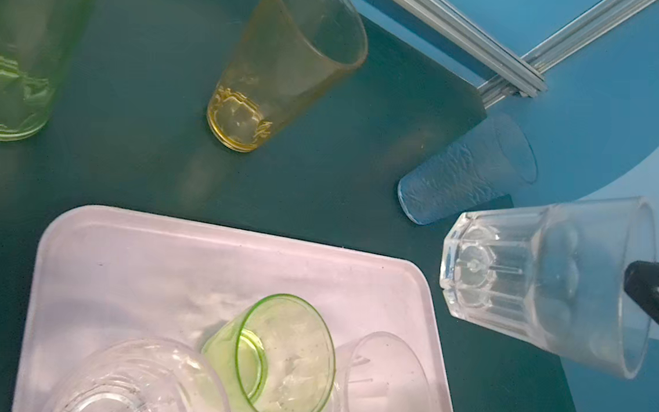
Q: Along the viewing direction, how far away is pixel (243, 122) in centimeters?
A: Its depth is about 31.7 cm.
Q: From pixel (450, 196), how far is pixel (158, 44) in centimeters?
A: 33.3 cm or so.
Q: Quick one: depth of pixel (455, 70) in centimeters?
A: It's 72.0 cm away.
Q: Give me the depth of pixel (219, 172). [centimeters]
A: It's 33.2 cm away.
Q: Given 66 cm, is pixel (158, 44) nearer the camera than that? (Y/N)
A: Y
